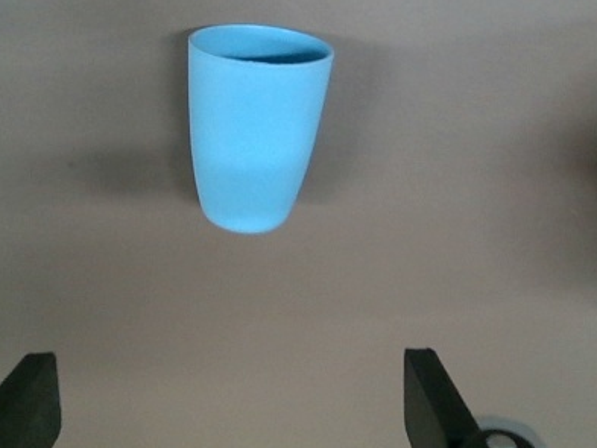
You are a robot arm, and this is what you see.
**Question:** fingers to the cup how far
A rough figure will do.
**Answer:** 15 cm

